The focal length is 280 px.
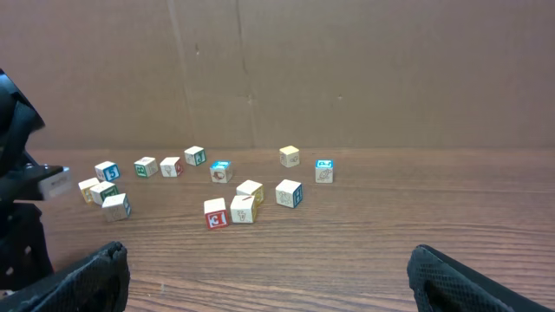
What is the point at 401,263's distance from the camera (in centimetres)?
32.0

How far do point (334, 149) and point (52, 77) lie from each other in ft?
2.262

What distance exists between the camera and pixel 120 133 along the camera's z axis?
705mm

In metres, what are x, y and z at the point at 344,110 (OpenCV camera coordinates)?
(0.142, -0.091, 0.575)

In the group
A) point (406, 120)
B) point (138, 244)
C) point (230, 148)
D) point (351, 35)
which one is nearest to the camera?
point (138, 244)

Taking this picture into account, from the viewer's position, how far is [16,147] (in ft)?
0.733

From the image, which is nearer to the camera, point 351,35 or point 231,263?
point 231,263

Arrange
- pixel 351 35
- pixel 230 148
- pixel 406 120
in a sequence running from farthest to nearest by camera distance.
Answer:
pixel 230 148 → pixel 406 120 → pixel 351 35

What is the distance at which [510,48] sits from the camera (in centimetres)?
47.5

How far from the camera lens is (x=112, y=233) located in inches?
16.18

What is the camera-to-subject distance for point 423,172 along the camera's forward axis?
497 millimetres

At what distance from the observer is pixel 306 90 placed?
0.570 meters

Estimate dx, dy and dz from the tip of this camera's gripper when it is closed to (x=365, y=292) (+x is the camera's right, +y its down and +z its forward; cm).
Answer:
(9.4, 10.8, 19.6)

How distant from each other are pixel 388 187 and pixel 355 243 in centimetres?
14.8

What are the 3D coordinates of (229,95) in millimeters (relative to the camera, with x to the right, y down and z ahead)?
(-98, -127, 604)

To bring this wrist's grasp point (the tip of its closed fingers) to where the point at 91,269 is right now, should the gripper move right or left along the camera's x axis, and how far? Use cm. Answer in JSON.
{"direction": "left", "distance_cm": 4.9}

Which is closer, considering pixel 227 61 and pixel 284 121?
pixel 227 61

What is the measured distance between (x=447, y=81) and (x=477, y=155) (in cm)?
15.7

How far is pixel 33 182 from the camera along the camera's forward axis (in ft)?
0.913

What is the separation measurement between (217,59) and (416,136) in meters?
0.437

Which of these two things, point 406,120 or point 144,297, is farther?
point 406,120

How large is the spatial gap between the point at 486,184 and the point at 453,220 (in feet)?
0.422

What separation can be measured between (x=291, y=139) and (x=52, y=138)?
0.649 meters

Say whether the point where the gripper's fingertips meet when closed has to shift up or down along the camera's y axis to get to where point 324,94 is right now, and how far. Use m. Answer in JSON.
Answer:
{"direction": "up", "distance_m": 0.156}

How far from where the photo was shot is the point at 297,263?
334 mm

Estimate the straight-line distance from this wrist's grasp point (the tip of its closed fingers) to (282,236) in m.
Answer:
0.294

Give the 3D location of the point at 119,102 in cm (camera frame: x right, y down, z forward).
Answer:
(-37.0, -12.4, 66.3)
